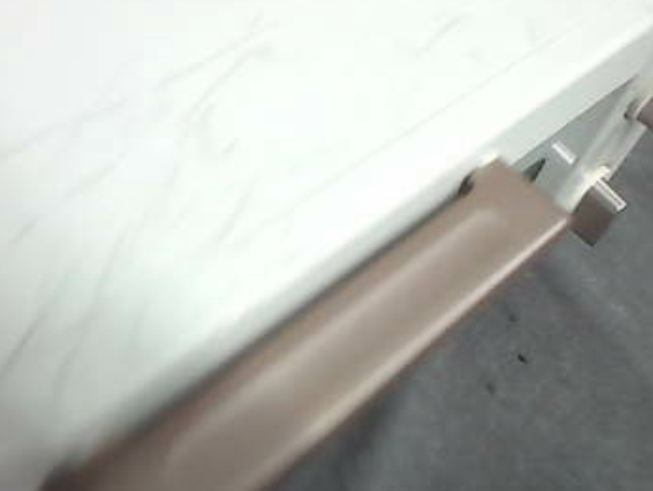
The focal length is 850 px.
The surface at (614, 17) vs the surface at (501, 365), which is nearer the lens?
The surface at (614, 17).
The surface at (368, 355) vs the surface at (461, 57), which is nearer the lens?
The surface at (368, 355).
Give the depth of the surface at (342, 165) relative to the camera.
20.4 cm.
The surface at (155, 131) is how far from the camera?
20.1 cm.
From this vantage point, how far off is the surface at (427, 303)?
20.1 cm.
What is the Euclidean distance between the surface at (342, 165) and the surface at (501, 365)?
24.4 cm.
